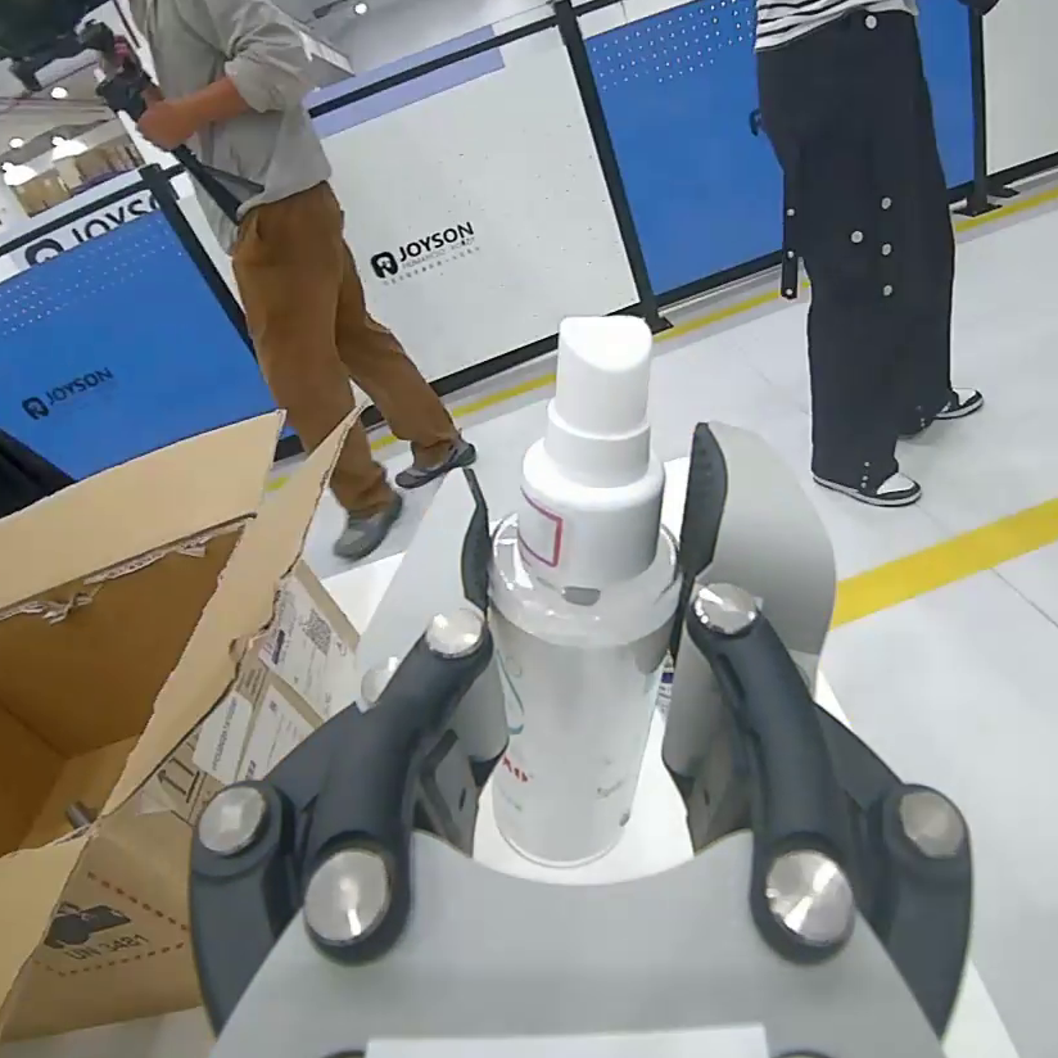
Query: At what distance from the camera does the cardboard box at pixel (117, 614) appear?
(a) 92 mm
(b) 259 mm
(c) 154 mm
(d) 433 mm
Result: (d) 433 mm
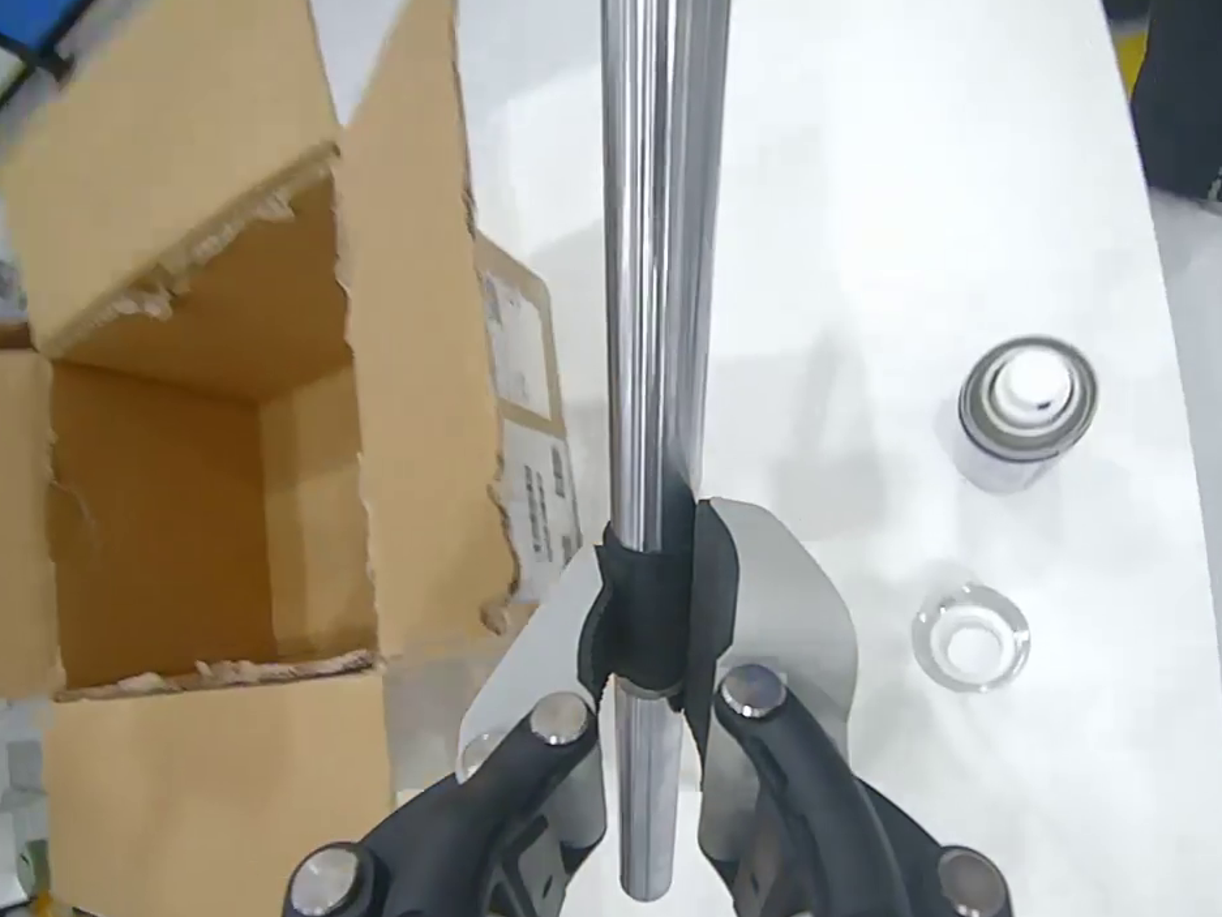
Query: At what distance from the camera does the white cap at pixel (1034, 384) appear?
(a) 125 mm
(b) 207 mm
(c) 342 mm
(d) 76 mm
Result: (b) 207 mm
